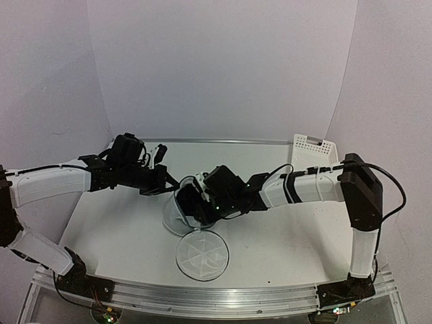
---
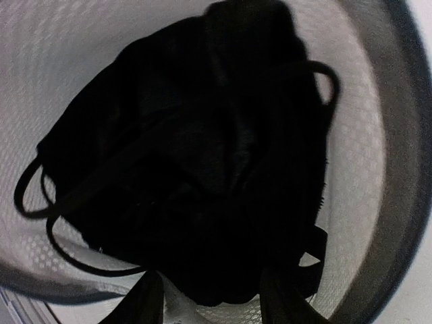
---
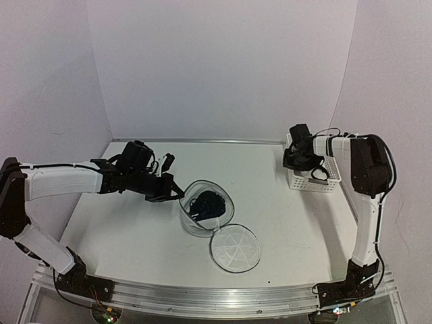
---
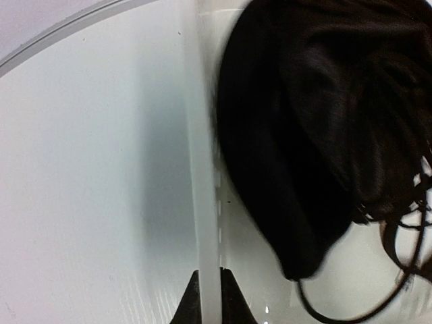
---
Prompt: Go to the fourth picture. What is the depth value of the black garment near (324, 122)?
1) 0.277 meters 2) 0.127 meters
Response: 2

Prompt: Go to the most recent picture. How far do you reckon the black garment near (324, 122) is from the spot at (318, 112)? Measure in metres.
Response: 0.006 meters.

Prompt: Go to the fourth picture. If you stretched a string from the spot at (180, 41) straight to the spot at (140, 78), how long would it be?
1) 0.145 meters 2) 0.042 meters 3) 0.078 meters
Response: 2

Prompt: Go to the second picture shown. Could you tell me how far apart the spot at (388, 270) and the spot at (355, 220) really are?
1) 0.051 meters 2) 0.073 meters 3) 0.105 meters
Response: 1

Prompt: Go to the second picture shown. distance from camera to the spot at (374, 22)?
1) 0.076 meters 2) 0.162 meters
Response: 2

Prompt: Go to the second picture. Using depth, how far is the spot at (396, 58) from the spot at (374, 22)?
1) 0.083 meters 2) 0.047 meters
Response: 2

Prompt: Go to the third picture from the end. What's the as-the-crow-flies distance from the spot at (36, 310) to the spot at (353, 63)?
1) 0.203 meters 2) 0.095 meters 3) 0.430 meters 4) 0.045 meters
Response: 3

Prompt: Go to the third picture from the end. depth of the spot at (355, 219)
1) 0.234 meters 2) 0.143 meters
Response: 2

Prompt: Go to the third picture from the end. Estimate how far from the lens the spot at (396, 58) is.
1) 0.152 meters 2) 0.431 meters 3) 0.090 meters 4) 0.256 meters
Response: 1

